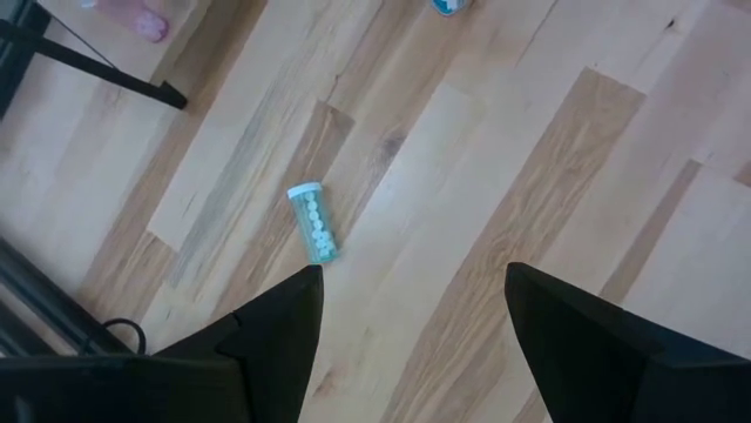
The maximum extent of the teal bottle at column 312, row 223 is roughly 6.5 cm.
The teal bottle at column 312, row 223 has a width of 2.4 cm.
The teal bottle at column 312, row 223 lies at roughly 30.5 cm from the camera.
